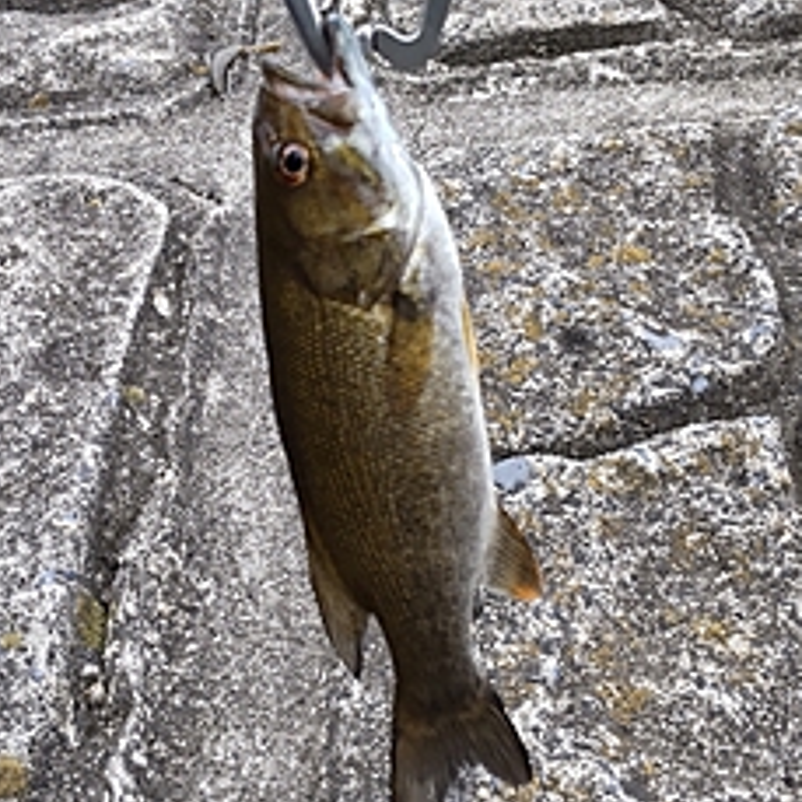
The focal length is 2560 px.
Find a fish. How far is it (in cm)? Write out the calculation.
Position in the image: (386, 415)
Edges: (330, 22), (443, 800)
Apparent span = √((443 - 330)² + (800 - 22)²) = 786 px
True span ≈ 20.6 cm
Depth = focal length × true span / apparent span = 2560 × 20.6 / 786 = 67.1 cm
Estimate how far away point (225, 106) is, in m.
0.98
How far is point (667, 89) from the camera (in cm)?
93.8
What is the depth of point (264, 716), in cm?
70.8
